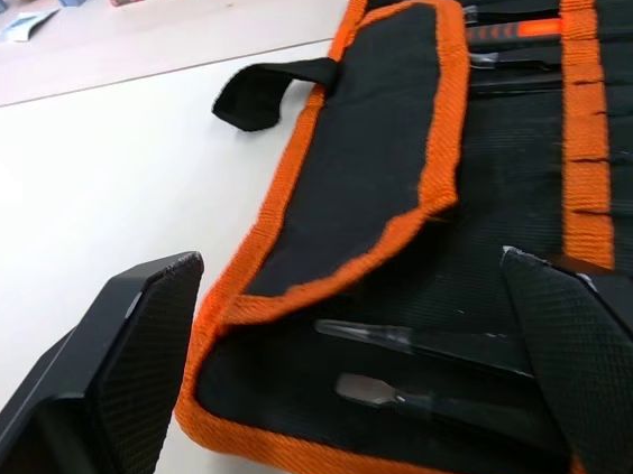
Which is nearest the camera out of the orange inner strip at (586,100) and the spot at pixel (373,350)?
Answer: spot at pixel (373,350)
How much farther into the scene does the spot at pixel (260,380) lie than the spot at pixel (534,433)? Measure in inches. Digits only.
Answer: 0.9
How far apart, point to point, are the spot at pixel (373,350) and the orange inner strip at (586,100)? Measure in inches. Digits only.
Answer: 3.9
